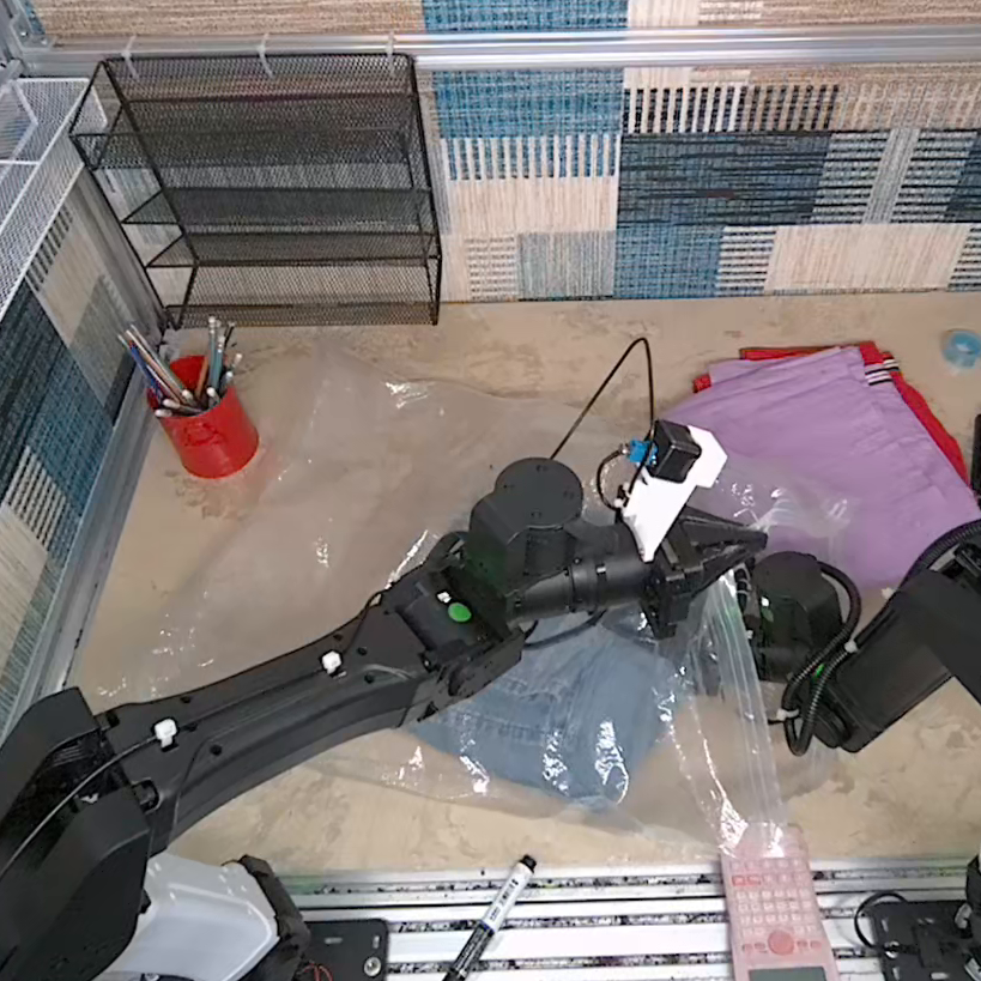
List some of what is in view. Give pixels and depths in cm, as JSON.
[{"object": "red folded trousers", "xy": [874, 359], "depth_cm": 110.0}, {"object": "pink calculator", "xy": [787, 968], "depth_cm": 74.2}, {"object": "black wire mesh shelf", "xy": [266, 188], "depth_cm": 111.8}, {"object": "red pen cup", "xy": [213, 437], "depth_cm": 101.5}]
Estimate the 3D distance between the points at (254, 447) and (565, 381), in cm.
38.8
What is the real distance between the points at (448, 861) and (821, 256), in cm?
85.9
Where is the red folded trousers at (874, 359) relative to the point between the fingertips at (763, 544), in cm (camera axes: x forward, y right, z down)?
42.2, 23.2, -15.5
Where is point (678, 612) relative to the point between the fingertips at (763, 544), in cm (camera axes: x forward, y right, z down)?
-5.6, -7.1, 3.8
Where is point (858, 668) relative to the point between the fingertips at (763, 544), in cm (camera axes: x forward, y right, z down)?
2.2, 7.8, 10.0
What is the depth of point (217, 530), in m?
1.027
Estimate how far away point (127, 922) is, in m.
0.431
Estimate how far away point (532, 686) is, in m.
0.826
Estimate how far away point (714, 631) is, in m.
0.698
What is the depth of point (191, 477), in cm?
106.6
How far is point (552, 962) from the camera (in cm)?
76.4
